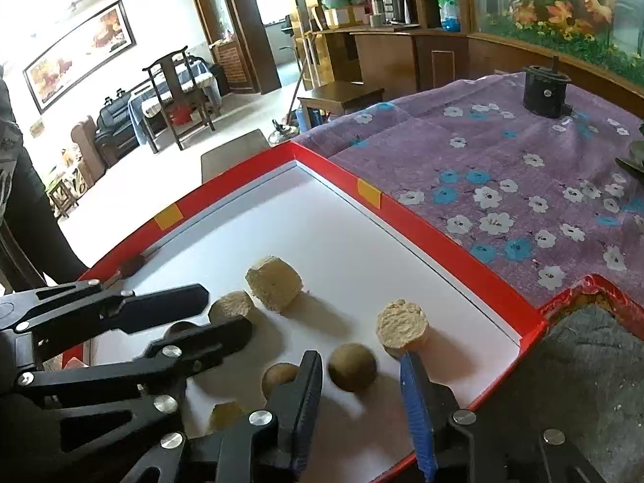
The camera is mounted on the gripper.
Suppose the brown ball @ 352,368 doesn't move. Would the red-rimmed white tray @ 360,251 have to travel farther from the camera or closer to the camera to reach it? closer
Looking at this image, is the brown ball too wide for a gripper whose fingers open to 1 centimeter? Yes
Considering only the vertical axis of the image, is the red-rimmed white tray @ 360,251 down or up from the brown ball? up
